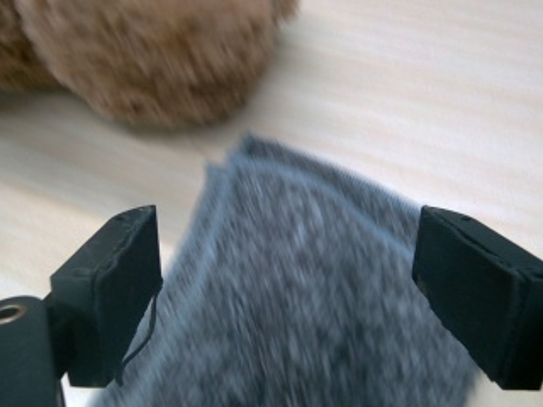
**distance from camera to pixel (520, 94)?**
23.4 cm

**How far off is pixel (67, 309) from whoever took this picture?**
6.4 cm

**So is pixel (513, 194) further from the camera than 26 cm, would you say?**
No

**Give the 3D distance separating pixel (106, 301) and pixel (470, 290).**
7.3 cm

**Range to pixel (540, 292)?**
6.6 cm

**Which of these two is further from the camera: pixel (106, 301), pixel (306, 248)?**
Pixel (306, 248)

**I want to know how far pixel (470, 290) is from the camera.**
7.8 cm

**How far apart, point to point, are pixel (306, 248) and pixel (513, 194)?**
11.4 cm

